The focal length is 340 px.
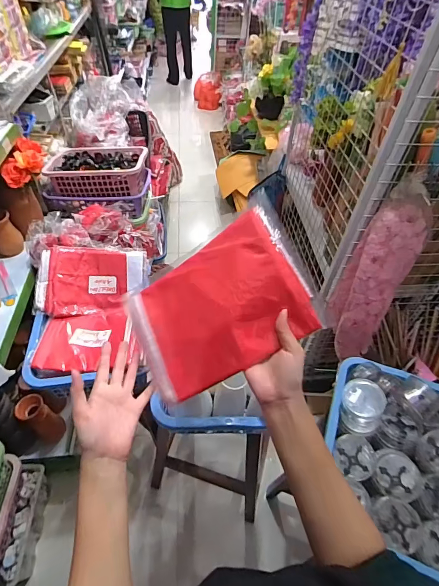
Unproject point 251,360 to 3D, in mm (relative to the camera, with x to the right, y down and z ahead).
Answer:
(41, 86, 435)

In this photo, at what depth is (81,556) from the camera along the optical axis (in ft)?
1.261

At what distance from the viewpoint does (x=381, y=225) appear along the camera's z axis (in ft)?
2.927

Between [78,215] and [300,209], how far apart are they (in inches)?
37.31

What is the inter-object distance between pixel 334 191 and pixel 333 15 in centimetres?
57.7

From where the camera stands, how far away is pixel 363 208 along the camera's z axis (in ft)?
3.129

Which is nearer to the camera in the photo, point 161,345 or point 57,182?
point 161,345

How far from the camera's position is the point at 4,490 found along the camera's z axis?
1.086 m

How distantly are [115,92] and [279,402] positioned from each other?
2.099 metres

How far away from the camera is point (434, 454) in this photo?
0.751 metres

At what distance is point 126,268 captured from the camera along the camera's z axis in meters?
1.008

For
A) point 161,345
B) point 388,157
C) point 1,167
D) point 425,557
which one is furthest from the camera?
point 1,167

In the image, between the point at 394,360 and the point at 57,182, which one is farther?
the point at 57,182

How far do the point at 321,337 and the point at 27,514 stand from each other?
4.168ft

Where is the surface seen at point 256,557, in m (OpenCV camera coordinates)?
(0.137, 0.983, 1.267)

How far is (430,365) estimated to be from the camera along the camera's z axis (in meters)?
1.291

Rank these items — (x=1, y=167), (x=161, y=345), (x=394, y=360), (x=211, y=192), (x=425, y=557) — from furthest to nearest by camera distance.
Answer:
(x=211, y=192)
(x=394, y=360)
(x=1, y=167)
(x=425, y=557)
(x=161, y=345)

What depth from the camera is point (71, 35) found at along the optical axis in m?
1.986

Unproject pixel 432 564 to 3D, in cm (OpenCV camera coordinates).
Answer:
(39.7, 50.7, 63.6)

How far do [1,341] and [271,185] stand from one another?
1.388m

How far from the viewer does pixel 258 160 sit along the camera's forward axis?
2367 mm

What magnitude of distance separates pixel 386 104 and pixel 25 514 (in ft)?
5.578

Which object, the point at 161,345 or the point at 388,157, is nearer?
the point at 161,345
